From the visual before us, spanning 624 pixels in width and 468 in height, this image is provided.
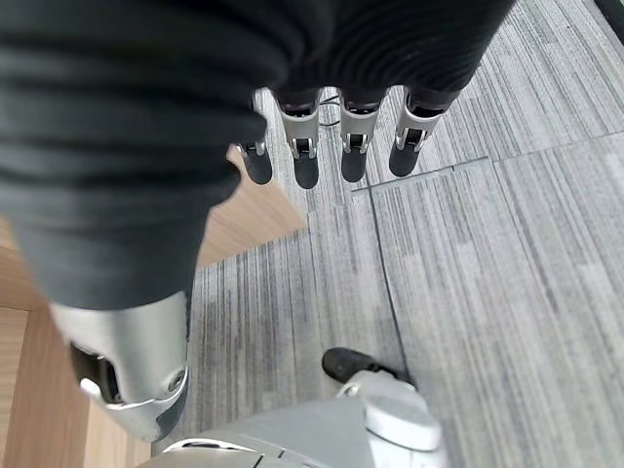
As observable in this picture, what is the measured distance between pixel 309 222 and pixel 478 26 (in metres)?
0.674

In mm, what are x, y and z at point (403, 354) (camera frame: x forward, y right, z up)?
(590, 204, -205)

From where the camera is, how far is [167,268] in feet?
0.198

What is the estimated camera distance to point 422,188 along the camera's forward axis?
68.9cm

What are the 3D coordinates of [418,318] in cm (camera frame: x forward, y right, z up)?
(60.3, 23.9, -13.9)

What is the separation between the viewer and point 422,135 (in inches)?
5.61

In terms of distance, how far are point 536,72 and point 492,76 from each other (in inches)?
3.57

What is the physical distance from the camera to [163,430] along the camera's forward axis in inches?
4.07

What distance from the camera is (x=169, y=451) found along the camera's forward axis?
16.8 cm

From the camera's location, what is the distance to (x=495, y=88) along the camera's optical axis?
0.721 m

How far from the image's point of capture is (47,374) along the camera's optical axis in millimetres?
685

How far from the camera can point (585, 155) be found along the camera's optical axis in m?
0.617

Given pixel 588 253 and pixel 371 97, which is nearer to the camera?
pixel 371 97

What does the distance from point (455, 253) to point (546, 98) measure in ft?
1.361

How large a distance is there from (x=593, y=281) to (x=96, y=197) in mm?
750

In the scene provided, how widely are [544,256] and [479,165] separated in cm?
22.8

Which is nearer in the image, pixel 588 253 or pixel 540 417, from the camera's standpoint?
pixel 540 417

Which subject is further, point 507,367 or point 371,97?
point 507,367

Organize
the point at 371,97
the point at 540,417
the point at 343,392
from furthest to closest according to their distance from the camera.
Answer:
1. the point at 540,417
2. the point at 343,392
3. the point at 371,97

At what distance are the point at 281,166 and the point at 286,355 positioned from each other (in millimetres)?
475

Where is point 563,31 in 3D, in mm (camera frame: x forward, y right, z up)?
(721, 637, 514)

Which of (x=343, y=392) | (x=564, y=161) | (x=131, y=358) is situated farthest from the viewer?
(x=564, y=161)

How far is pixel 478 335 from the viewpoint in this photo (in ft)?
1.857
